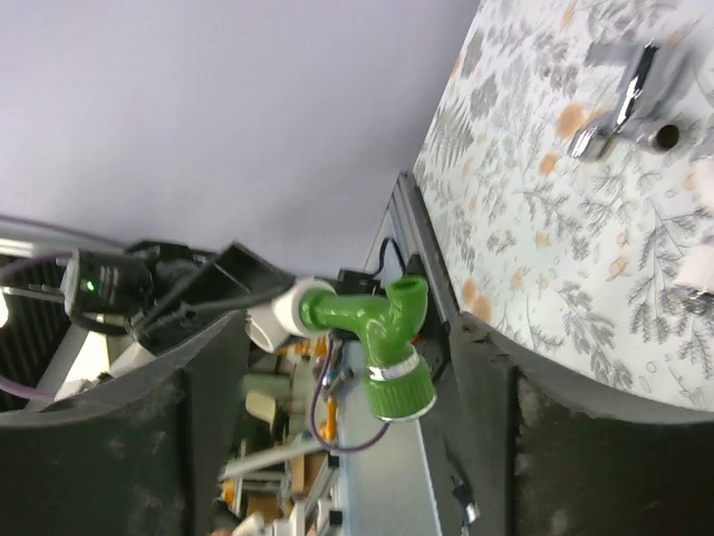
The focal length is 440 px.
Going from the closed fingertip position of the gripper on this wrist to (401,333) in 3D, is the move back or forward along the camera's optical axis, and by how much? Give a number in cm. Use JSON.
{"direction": "forward", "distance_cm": 7.2}

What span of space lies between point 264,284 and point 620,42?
315mm

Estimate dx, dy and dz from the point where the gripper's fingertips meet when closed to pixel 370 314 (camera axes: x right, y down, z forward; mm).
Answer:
(10, 6, 83)

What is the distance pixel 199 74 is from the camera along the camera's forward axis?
0.666 metres

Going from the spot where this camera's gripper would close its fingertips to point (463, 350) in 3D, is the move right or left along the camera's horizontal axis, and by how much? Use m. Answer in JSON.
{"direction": "right", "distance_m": 0.035}

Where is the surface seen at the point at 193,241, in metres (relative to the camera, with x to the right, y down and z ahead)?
(-0.322, -0.055, 0.869)

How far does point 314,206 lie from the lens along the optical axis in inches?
33.11

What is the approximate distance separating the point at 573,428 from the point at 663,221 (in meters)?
0.256

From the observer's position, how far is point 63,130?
70.2cm

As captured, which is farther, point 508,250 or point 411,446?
point 411,446

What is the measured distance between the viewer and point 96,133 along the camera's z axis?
71.0 cm

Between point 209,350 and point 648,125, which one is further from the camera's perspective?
point 648,125

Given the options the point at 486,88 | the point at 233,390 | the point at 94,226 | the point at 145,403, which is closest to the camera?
the point at 145,403

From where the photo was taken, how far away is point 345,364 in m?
0.960

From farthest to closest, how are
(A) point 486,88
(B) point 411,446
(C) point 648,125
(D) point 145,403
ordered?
(B) point 411,446 → (A) point 486,88 → (C) point 648,125 → (D) point 145,403

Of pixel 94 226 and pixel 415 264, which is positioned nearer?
pixel 415 264

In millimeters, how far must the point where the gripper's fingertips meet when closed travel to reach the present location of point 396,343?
82

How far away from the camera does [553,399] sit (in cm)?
7.6

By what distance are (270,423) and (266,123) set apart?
513.0 centimetres

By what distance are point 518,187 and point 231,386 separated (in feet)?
1.219

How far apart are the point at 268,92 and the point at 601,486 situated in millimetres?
725

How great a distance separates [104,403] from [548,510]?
3.21 inches

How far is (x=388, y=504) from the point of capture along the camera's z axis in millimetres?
606

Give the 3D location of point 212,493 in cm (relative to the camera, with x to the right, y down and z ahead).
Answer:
(-3.6, 5.7, 11.1)

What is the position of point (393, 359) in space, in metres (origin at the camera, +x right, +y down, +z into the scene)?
(0.020, 0.047, 0.230)

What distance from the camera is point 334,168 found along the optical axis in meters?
0.790

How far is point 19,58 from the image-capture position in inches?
24.69
